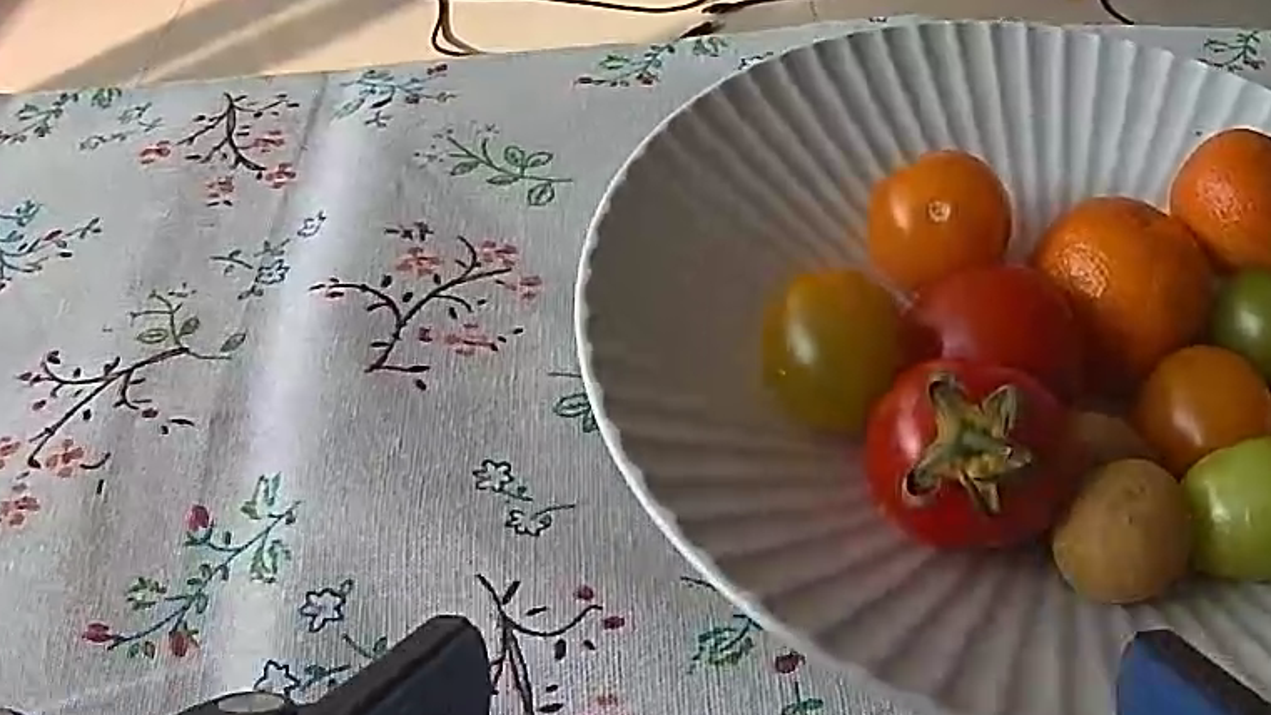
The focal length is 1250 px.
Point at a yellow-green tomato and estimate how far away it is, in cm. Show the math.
Pixel: (835, 326)
Opposite edges: (785, 410), (874, 283)
Apparent span = √((874 − 785)² + (410 − 283)²) = 155 px
Real span ≈ 2.9 cm
Distance from the camera = focal length × real span ÷ apparent span = 1250 × 2.9 ÷ 155 = 23.4 cm
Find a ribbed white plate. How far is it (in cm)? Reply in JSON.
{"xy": [752, 191], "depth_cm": 27.1}
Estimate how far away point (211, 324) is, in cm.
27.6
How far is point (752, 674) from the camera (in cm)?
21.8
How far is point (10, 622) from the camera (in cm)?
21.2
